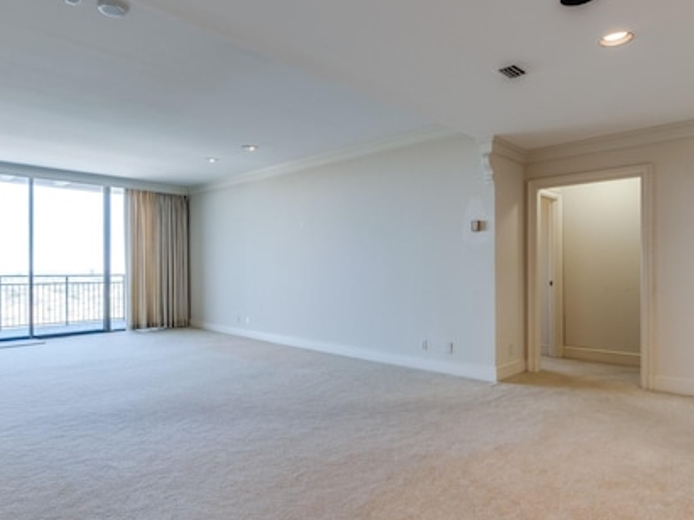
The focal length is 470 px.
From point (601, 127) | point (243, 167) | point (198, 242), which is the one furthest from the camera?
point (198, 242)

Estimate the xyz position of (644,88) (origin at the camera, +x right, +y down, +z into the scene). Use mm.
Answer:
(2027, -1169, 3376)

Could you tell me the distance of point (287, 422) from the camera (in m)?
3.37

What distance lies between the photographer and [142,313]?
310 inches

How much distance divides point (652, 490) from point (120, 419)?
333 cm

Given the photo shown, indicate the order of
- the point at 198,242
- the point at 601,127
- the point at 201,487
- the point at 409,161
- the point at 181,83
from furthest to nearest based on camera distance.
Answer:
the point at 198,242
the point at 409,161
the point at 601,127
the point at 181,83
the point at 201,487

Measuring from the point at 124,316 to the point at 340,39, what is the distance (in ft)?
24.2

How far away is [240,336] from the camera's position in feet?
24.0

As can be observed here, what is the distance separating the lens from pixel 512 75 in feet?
10.1

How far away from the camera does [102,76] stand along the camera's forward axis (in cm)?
343

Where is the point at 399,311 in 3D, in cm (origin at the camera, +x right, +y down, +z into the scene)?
(58, 58, 534)

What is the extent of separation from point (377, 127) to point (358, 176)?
98 centimetres

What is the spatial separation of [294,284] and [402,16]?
15.2 feet

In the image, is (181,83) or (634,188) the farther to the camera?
(634,188)

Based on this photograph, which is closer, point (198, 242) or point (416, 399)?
point (416, 399)

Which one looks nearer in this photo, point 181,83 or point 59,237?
point 181,83

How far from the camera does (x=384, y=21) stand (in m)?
2.34

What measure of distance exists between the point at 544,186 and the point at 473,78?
231 centimetres

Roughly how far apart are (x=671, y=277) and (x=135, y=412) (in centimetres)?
464

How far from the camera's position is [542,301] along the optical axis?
617cm

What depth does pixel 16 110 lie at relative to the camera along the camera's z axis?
4.19 metres

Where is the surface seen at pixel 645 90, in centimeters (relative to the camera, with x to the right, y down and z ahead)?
(206, -117, 341)

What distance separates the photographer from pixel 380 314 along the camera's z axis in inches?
217
